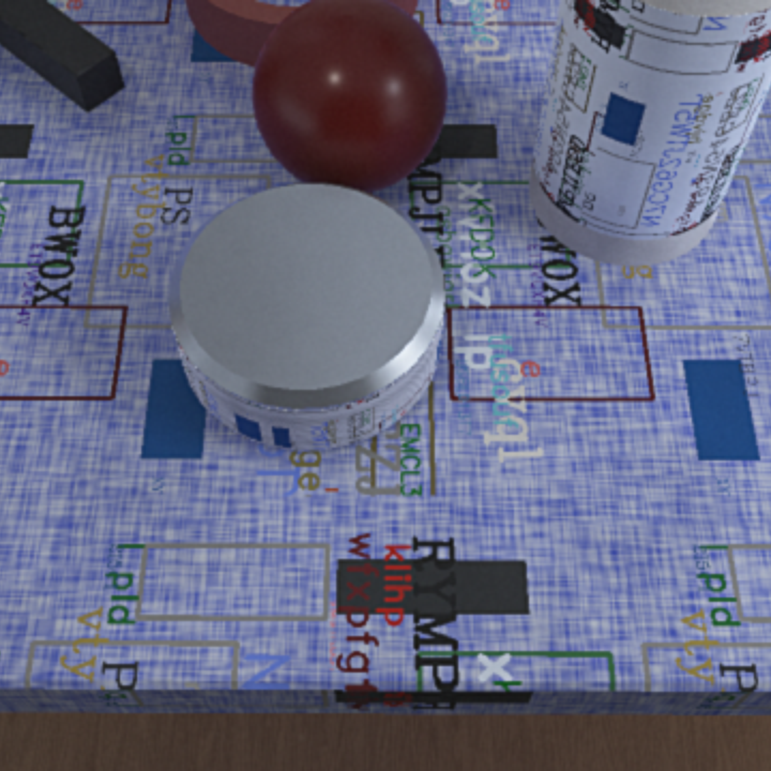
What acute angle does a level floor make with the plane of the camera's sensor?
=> about 31°
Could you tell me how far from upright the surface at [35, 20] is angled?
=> about 90°
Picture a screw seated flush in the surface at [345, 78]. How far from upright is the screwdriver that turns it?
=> about 36°
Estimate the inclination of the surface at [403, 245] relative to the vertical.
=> about 90°
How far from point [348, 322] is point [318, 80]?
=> about 8 cm
